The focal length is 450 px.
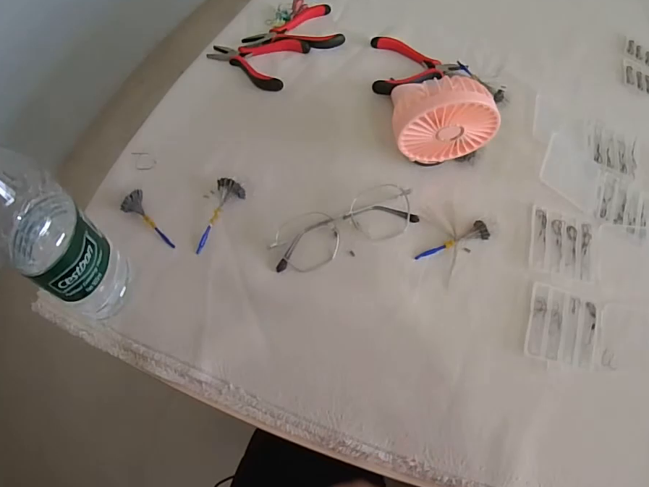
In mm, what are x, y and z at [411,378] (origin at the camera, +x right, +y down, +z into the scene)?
(67, 105, 331)

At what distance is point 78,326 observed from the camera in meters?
0.357

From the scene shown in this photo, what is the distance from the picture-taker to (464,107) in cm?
31.8

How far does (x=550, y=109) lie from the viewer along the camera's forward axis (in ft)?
1.457

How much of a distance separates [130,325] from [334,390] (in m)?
0.183

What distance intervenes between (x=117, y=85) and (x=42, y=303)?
4.917 ft

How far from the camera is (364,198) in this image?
0.388 m

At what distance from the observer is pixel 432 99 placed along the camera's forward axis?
0.318 meters

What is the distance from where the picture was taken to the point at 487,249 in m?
0.372

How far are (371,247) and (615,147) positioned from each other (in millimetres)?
318

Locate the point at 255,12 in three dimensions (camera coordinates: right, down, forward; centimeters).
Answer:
(-10.2, -31.1, 53.8)

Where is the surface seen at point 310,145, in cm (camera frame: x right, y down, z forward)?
(-1.5, -9.6, 42.8)

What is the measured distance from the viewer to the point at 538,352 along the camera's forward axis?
33.1 cm

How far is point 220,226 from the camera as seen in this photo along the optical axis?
1.286 ft

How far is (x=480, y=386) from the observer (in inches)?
12.68
